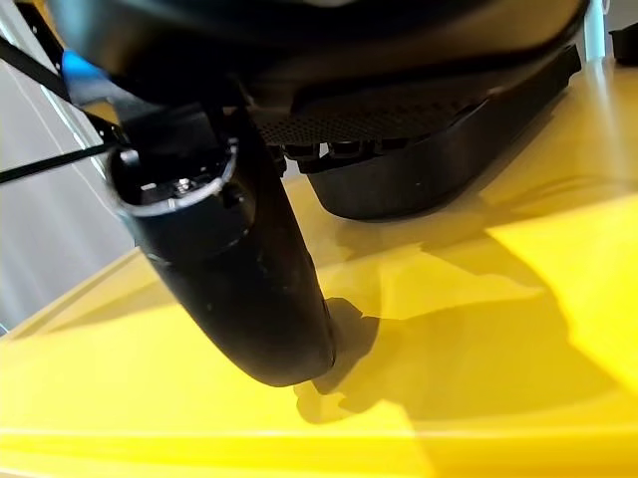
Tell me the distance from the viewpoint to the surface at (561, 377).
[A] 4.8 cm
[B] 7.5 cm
[B] 7.5 cm
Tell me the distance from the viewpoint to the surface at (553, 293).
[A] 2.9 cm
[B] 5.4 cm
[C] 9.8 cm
[C] 9.8 cm
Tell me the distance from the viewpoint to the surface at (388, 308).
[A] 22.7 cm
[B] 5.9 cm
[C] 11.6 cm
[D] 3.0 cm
[C] 11.6 cm
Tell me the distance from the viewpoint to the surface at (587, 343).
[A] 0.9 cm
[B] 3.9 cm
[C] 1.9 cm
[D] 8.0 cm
[D] 8.0 cm
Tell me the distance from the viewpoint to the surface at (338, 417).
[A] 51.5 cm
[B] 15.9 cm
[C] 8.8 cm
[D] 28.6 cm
[C] 8.8 cm
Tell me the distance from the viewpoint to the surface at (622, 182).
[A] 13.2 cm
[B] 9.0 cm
[A] 13.2 cm
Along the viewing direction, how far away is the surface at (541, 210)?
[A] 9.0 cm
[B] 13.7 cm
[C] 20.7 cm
[B] 13.7 cm
